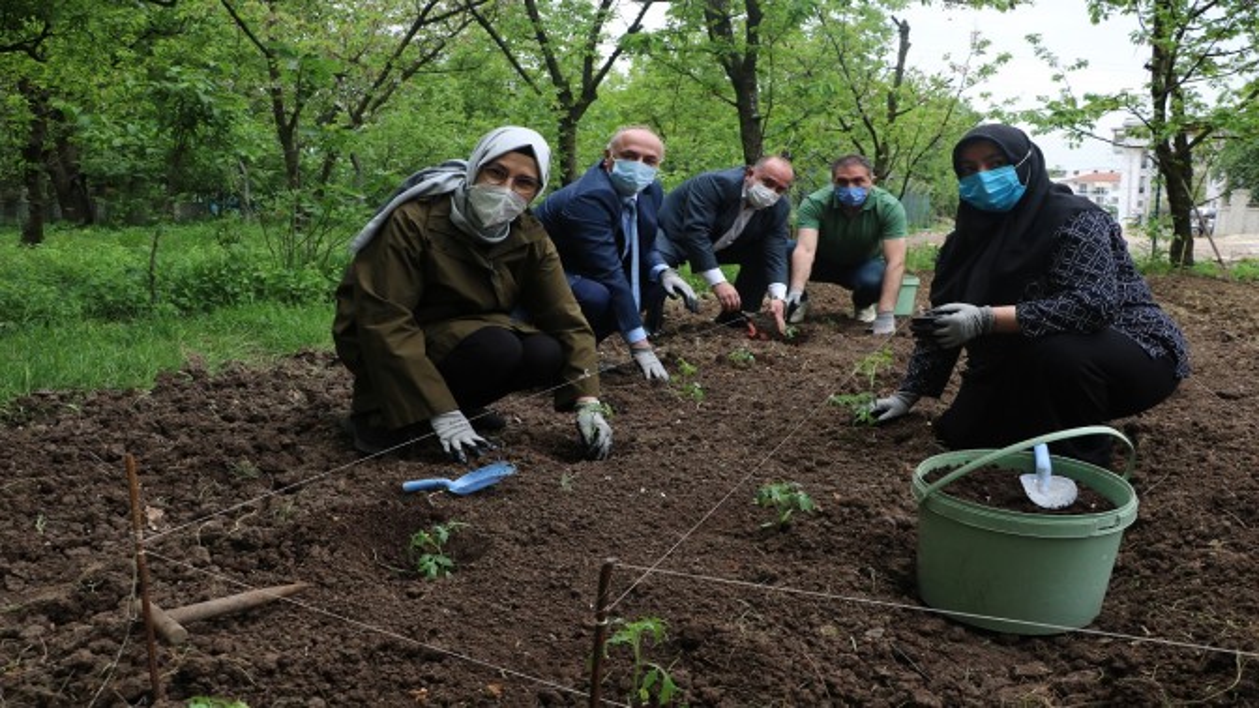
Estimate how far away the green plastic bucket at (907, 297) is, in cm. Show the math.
Opposite edges: (912, 274), (903, 316)
Physical span: about 28.6 cm
Apparent span = sqrt((912 - 903)^2 + (316 - 274)^2) = 43 px
Focal length: about 920 px
Depth = focal length * physical span / apparent span = 920 * 28.6 / 43 = 611.9 cm
